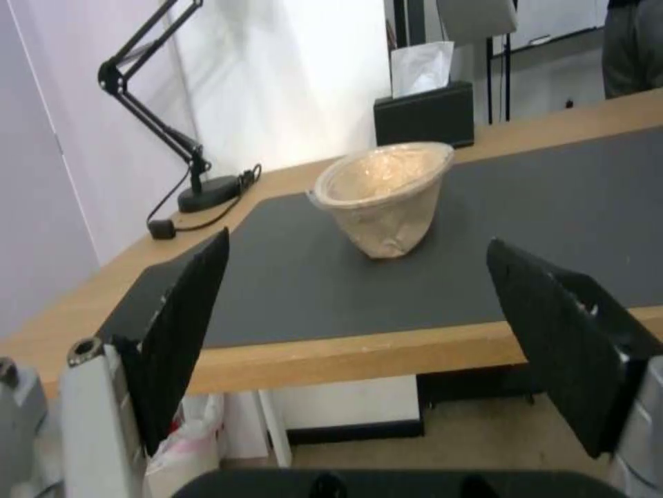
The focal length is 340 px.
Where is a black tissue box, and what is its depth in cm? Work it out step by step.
Location: (438, 115)
Endpoints: (373, 116), (473, 114)
Span in the image = sqrt((473 - 373)**2 + (116 - 114)**2) = 100 px
True span ~ 19.7 cm
Depth = focal length * true span / span in the image = 340 * 19.7 / 100 = 67.0 cm
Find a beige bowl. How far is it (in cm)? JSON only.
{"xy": [380, 215], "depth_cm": 31.8}
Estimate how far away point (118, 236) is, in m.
1.008
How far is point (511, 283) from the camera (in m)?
0.108
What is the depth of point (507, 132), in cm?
68.8
